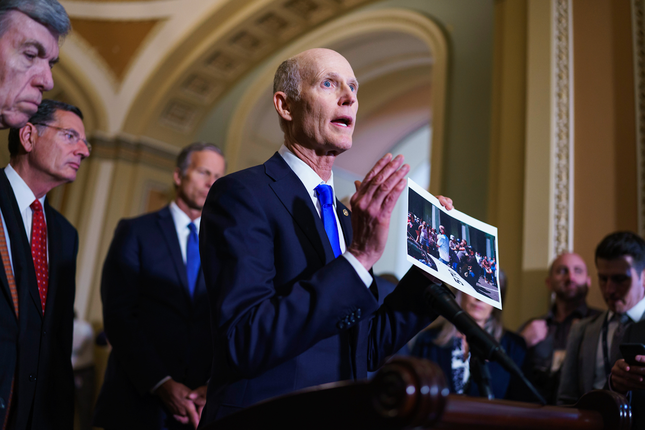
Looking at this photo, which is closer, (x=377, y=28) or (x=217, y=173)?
(x=217, y=173)

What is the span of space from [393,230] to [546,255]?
7.43 meters

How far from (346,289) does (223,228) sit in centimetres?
33

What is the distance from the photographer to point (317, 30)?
8664 millimetres

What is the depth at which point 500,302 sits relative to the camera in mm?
1411

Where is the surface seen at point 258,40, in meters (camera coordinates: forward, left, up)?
(9.13, 1.02, 2.80)

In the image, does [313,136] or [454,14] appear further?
[454,14]

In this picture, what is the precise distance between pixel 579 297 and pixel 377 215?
9.57 ft

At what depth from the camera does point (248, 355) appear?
1.18 m

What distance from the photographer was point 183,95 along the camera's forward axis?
32.7ft

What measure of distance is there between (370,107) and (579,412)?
378 inches

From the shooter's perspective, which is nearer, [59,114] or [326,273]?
[326,273]

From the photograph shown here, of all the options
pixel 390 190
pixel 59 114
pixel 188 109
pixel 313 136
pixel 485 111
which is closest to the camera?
pixel 390 190

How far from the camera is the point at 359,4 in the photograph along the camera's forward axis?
319 inches

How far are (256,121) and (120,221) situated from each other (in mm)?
7336

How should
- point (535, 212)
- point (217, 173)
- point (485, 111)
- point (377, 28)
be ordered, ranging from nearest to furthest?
point (217, 173), point (535, 212), point (485, 111), point (377, 28)

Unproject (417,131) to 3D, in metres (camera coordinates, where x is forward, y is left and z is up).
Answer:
(11.50, -1.92, 1.69)

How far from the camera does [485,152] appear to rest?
5965 mm

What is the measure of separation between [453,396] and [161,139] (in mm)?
9992

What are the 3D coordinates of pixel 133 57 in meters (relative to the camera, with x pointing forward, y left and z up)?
(9.97, 3.31, 2.76)

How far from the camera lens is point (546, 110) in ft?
14.8

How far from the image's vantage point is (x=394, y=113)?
10.9 meters

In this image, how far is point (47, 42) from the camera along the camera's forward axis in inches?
61.8
